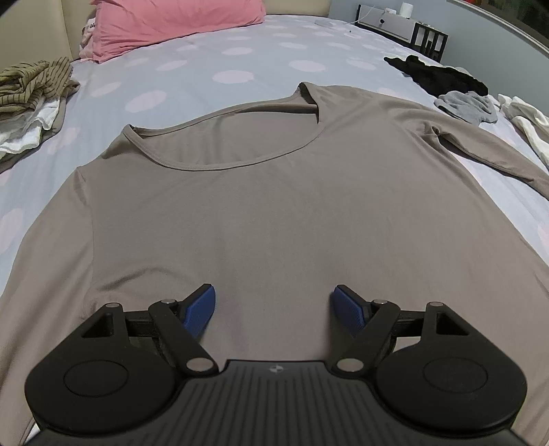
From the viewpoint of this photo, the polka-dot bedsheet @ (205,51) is 48.7 cm away.
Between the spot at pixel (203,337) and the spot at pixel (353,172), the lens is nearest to the spot at pixel (203,337).
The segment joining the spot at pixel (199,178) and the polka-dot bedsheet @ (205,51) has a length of 48.3 cm.
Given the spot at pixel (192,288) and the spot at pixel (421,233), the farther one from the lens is the spot at pixel (421,233).
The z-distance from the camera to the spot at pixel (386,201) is 20.5 cm.
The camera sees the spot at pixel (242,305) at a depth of 14.7 cm.
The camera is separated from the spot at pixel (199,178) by 21.1 cm.
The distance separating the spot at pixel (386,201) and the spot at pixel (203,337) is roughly 17.7 cm.
